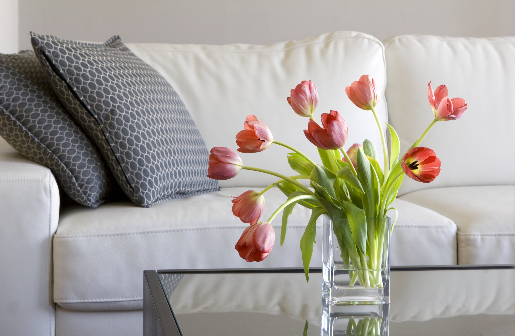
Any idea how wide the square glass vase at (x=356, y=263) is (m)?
About 0.12 m
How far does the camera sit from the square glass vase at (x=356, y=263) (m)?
About 0.97 m
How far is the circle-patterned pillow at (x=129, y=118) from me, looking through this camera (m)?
About 1.46 m
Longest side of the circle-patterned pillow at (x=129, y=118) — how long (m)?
About 0.48 m
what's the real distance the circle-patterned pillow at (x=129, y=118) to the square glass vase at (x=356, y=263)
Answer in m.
About 0.68 m
